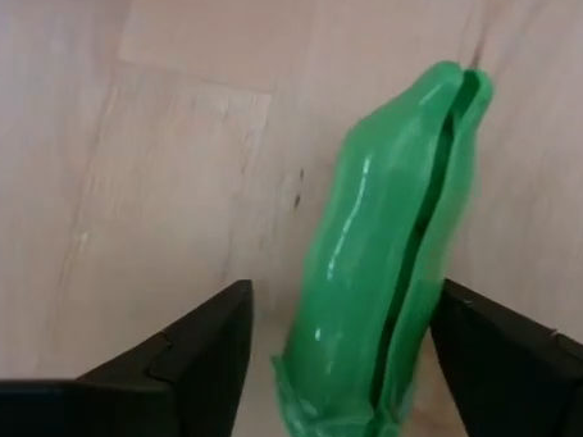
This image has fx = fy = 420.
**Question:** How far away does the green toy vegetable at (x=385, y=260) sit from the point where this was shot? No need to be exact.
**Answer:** About 77 mm

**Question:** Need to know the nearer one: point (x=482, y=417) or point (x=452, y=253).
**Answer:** Point (x=482, y=417)

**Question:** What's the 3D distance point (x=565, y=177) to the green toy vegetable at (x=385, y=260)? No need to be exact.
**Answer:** About 65 mm

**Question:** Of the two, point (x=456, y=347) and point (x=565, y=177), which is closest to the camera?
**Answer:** Point (x=456, y=347)

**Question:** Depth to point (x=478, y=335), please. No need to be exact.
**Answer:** About 74 mm

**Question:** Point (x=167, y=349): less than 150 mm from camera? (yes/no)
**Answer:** Yes

